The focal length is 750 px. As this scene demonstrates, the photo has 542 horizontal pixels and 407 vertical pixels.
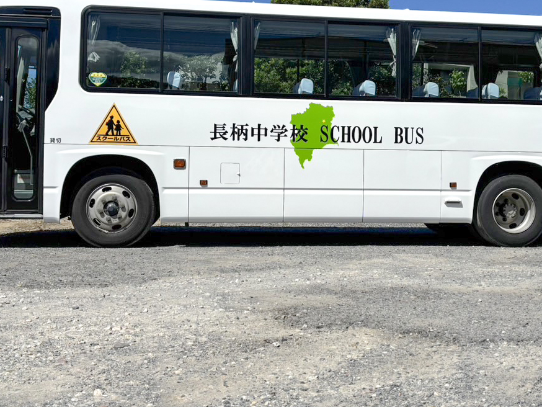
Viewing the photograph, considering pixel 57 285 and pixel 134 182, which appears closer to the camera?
pixel 57 285

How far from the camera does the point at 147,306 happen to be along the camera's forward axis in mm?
5962

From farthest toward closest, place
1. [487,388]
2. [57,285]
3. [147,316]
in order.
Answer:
[57,285] > [147,316] > [487,388]

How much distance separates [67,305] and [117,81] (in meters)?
4.45

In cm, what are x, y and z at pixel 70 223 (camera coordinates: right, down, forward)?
(-368, 36, 1400)

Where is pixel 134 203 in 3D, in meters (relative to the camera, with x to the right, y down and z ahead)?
(-1.75, -0.01, 9.75)

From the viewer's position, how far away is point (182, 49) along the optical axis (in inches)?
385

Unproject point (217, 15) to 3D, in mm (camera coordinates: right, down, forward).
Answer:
(-711, -2513, 9915)

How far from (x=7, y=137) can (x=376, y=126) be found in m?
4.81

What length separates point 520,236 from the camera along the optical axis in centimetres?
1023

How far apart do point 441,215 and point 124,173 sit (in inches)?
168

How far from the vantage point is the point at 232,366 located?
434cm

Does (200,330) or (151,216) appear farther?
(151,216)

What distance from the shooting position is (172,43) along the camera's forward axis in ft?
32.0

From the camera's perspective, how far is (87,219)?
31.9 ft

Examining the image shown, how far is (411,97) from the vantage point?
33.1ft

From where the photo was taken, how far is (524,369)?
4.25 m

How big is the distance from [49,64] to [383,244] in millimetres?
5145

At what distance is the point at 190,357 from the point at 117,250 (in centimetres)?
519

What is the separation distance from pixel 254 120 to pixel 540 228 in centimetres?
422

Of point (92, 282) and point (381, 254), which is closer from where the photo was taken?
point (92, 282)

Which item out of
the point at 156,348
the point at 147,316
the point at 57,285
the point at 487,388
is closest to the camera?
the point at 487,388

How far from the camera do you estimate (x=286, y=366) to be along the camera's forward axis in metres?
4.33
